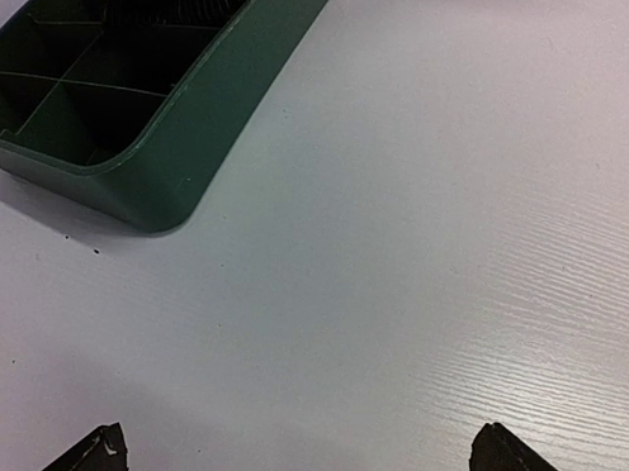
What's the length of the vector from the point at (x=135, y=171) to the point at (x=528, y=224)? Answer in mm. Number only. Answer: 213
What's the length of the vector from the point at (x=174, y=338) to the point at (x=360, y=228)? Answer in mm. Number only. Answer: 120
What's the length of the vector from the point at (x=170, y=458) to the point at (x=620, y=87)? Answer in mm. Number only. Answer: 399
Distance of the point at (x=135, y=171) from camera < 400 millimetres? Answer: Yes.
Is the point at (x=170, y=458) or the point at (x=174, y=338) the nearer one? Answer: point at (x=170, y=458)
What's the camera depth reading for the point at (x=360, y=228)? Answer in mm. Number only. Answer: 241
Depth reading at the point at (x=528, y=224)? Answer in mm. Number only. Answer: 230
At what distance from the camera does the point at (x=348, y=171) appear? Answer in mm. Number only. Answer: 259
